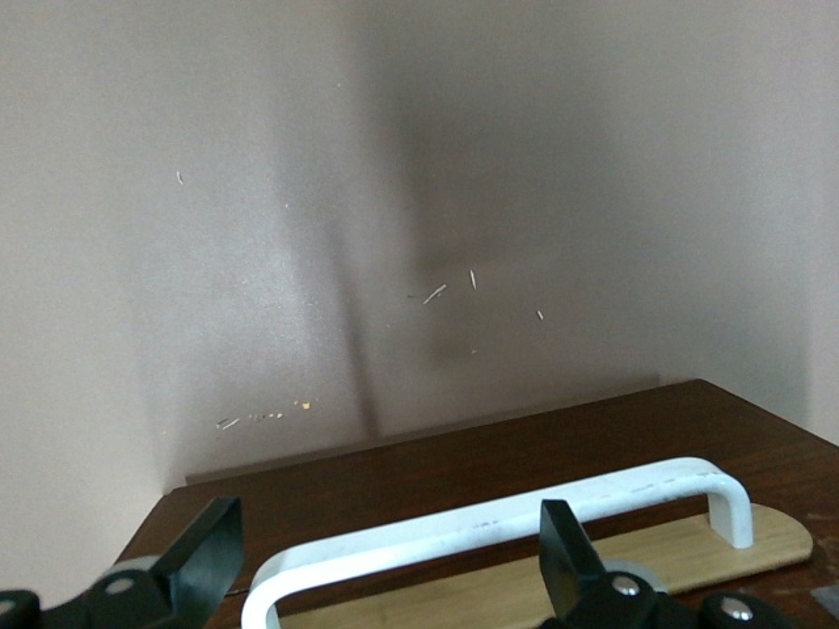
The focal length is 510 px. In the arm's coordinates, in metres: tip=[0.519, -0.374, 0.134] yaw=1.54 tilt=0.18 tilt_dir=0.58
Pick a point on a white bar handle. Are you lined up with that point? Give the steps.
White bar handle: at (525, 523)
Spot straight below the gripper: (381, 371)
Offset right in the image ≈ 0.044 m
Offset up in the image ≈ -0.008 m
Image right, in the arm's axes = (cos(yaw), sin(yaw)) = (cos(1.54), sin(1.54)) = (0.031, 1.000)
Image up, in the arm's axes = (-sin(yaw), cos(yaw)) = (-1.000, 0.031)
Move = offset right × image right + offset up × image up = 0.044 × (0.031, 1.000) + (-0.008) × (-1.000, 0.031) = (0.009, 0.044) m
New position = tip + move = (0.519, -0.374) + (0.009, 0.044) = (0.528, -0.330) m
Distance to move = √(0.009² + 0.044²) = 0.045 m
Lined up (within 0.02 m)? 0.045 ≥ 0.02, so no
